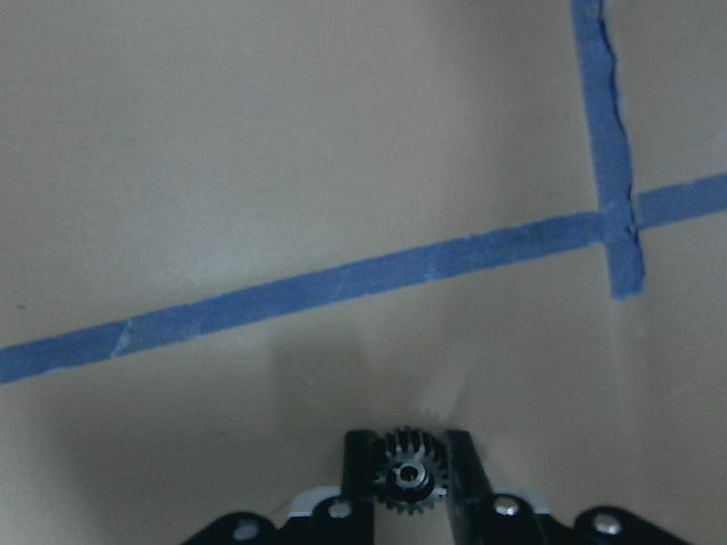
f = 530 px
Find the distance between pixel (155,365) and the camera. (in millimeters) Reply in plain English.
The distance between the lens and pixel (155,365) is 150 mm.
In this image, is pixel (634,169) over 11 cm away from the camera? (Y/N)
Y
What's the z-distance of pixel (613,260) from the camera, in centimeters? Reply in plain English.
The distance between the lens and pixel (613,260) is 14.4 cm.
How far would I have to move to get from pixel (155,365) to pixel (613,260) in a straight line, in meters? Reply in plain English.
The estimated distance from pixel (613,260) to pixel (155,365) is 0.131 m.
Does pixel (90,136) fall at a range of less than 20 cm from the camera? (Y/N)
Y
